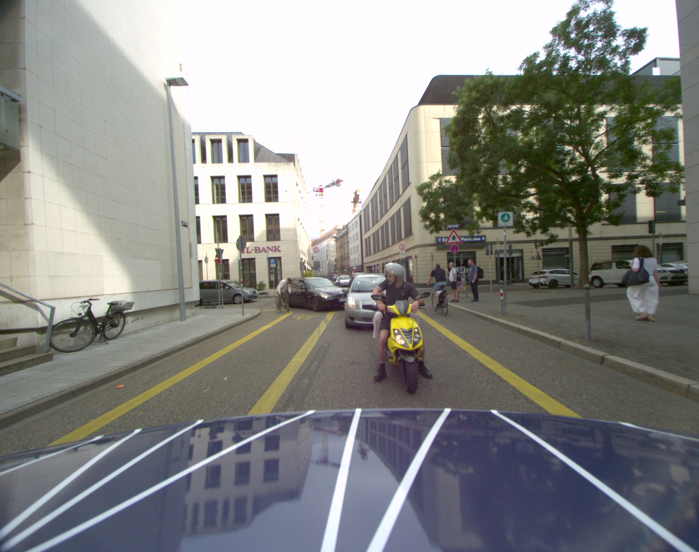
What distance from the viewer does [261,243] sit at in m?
25.0

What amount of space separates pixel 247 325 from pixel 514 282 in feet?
87.3

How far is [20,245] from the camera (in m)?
5.33

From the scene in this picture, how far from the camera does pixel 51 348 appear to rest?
18.8 feet

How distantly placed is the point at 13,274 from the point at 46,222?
1142mm

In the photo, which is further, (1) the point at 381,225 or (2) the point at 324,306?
(1) the point at 381,225

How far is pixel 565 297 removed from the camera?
1112 centimetres

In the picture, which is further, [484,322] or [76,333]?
[484,322]

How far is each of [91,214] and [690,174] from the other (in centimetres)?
1766

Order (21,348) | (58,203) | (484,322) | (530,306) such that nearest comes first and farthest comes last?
(21,348) → (58,203) → (484,322) → (530,306)

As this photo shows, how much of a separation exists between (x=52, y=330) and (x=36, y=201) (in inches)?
102

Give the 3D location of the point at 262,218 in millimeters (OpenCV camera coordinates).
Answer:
(-8016, -5355, 24961)

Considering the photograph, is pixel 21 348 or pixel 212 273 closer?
pixel 21 348

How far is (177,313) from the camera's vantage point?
33.1 ft

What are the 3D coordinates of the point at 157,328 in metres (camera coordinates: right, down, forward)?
(-6.28, 1.74, 8.95)

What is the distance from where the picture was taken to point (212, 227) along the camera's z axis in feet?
81.7

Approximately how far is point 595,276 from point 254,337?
792 inches

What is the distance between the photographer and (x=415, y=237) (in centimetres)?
2691

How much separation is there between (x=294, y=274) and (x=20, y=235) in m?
19.8

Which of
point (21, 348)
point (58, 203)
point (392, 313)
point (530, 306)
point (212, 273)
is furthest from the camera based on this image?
point (212, 273)

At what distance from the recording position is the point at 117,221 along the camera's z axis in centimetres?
743

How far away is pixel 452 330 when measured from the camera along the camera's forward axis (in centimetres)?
726

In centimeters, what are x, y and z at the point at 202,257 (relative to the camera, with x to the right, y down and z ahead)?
(-1339, -171, 2481)
